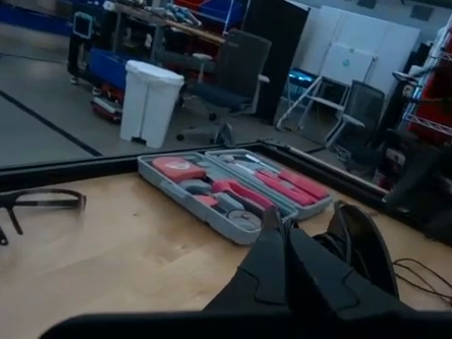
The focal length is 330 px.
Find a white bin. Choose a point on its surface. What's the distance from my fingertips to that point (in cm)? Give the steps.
Where the fingertips would meet: pixel (288, 243), depth ≈ 11.0 cm
White bin: pixel (155, 85), depth ≈ 249.4 cm
Ahead = object depth - fingertip depth = 249.4 - 11.0 = 238.4 cm
Right of the fingertips ≈ -78.7 cm
Down from the fingertips ≈ -78.5 cm
Distance = sqrt(ahead^2 + right^2 + down^2) = sqrt(238.4^2 + (-78.7)^2 + (-78.5)^2) = 263.0 cm
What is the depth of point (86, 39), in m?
3.42
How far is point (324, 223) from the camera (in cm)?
49.6
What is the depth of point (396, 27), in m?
4.00
